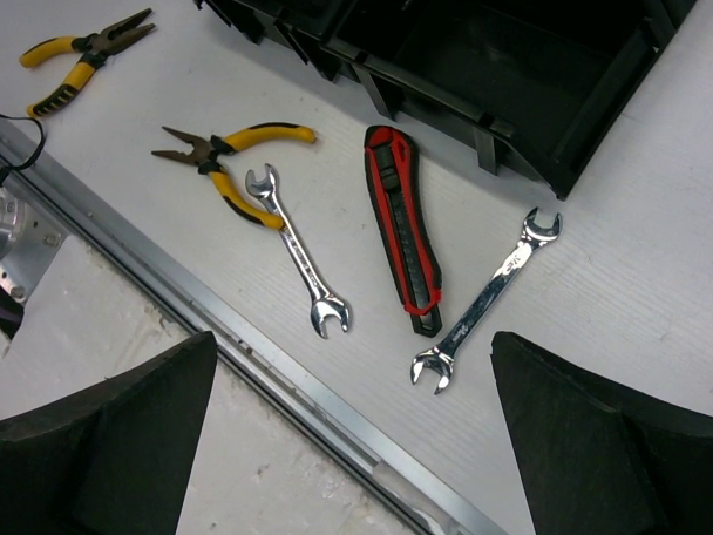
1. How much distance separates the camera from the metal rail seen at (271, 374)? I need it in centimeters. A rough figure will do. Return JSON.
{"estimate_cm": 36}
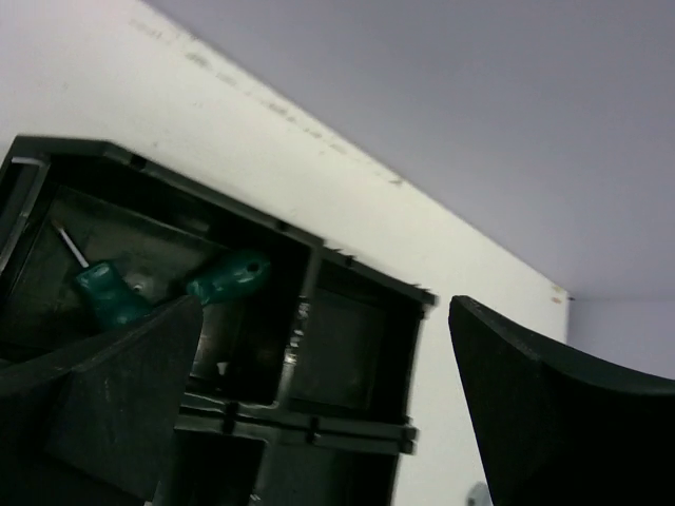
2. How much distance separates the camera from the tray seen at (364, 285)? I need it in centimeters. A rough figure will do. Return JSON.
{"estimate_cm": 33}
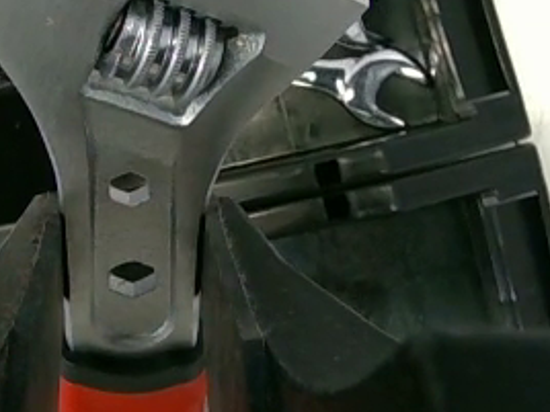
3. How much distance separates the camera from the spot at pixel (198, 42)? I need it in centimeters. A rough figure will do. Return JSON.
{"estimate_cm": 11}
